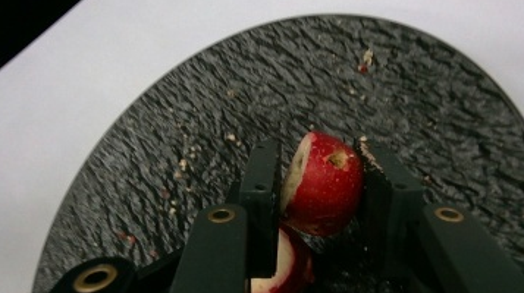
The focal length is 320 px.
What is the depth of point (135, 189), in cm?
16.7
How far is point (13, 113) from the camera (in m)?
0.302
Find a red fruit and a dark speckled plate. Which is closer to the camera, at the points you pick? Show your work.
Red fruit: pixel (323, 185), depth ≈ 8.2 cm
Dark speckled plate: pixel (278, 82), depth ≈ 16.9 cm
Depths: 8.2 < 16.9
Closer to the camera: red fruit
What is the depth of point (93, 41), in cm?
32.5
